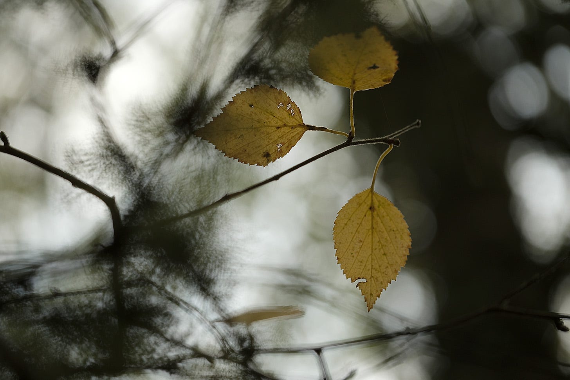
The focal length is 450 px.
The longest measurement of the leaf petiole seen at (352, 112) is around 0.018 metres.
